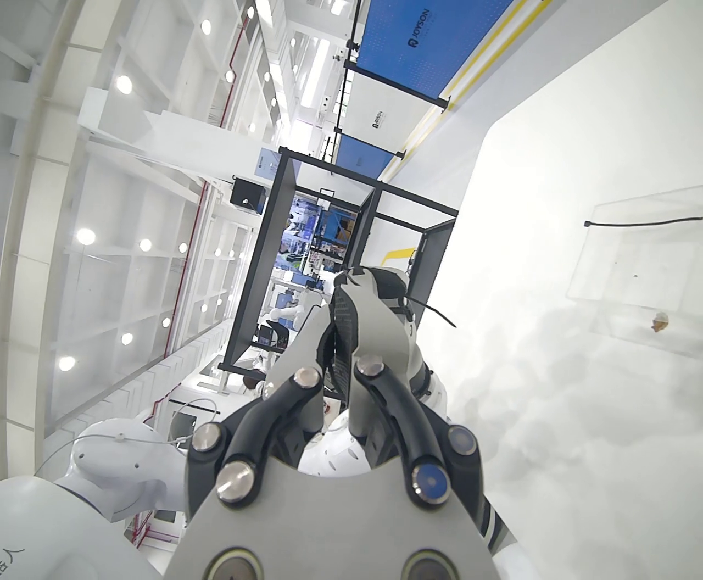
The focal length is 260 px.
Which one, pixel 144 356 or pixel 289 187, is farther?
pixel 144 356

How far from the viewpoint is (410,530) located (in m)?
0.050

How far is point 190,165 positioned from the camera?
2.357 meters

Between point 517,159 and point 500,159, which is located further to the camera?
point 500,159

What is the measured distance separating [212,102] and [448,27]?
326.4 cm

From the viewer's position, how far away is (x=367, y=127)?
371.2cm

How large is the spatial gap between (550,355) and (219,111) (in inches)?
192.55

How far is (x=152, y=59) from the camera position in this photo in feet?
8.417

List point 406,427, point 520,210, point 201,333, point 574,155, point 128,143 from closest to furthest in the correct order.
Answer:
point 406,427 → point 574,155 → point 520,210 → point 128,143 → point 201,333

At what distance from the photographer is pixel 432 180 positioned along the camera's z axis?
2.654 m

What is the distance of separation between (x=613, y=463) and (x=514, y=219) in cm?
33.0

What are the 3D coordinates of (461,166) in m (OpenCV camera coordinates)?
(0.965, -0.948, 2.104)

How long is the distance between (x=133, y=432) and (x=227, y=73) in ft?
16.113

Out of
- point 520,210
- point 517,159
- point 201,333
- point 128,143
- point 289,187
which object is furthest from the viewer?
point 201,333

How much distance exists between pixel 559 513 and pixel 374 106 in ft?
12.946

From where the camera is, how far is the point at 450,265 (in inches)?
21.97

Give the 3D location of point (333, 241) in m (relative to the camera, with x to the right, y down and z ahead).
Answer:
(-0.139, -0.604, 3.938)

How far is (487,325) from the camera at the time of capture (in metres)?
0.396

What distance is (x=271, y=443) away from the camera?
0.216 ft

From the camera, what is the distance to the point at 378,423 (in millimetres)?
81

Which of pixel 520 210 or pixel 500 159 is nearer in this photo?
pixel 520 210

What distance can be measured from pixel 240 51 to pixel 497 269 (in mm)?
5108

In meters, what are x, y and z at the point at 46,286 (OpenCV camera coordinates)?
(-2.264, 0.020, 1.911)
